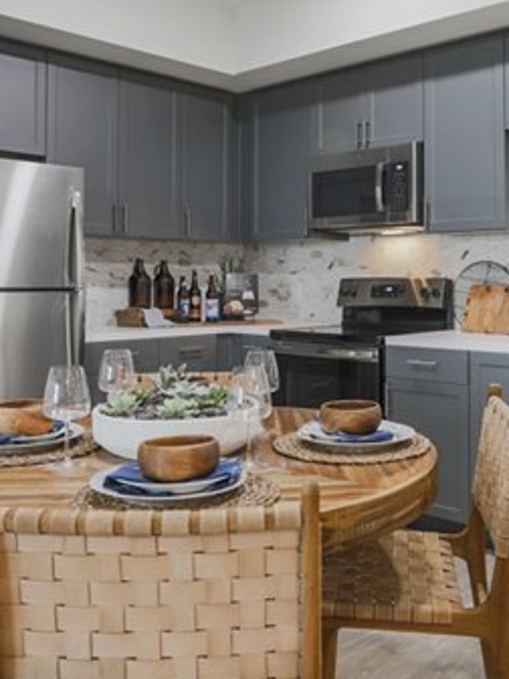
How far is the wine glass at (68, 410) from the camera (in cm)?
162.5
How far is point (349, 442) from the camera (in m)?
1.759
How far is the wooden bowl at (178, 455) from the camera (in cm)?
136.6
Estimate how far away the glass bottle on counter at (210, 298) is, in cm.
466.2
